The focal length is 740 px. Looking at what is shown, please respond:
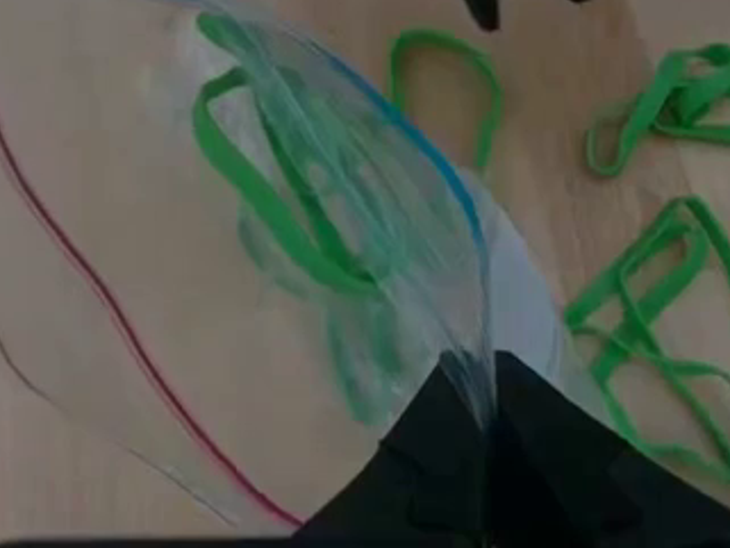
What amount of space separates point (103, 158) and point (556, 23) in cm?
14.7

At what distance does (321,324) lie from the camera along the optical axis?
0.700ft

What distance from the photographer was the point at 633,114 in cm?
20.9

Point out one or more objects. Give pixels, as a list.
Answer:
- clear bag [146, 180]

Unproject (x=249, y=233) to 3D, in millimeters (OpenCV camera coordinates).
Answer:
(-34, -12, 223)

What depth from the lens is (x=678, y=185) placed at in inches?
8.12

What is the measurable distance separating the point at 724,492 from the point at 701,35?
133 mm

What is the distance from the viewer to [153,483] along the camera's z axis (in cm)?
21.1

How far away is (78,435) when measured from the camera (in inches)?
8.56

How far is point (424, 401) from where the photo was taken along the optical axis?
0.283 feet

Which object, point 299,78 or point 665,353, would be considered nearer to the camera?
point 665,353

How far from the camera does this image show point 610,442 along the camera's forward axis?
2.91 inches

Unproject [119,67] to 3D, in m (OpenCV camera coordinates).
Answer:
(-0.078, -0.067, 0.241)

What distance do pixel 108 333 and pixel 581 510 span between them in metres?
0.19

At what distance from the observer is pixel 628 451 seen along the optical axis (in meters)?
0.07

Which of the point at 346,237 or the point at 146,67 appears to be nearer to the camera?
the point at 346,237

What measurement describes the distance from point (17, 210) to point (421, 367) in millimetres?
135
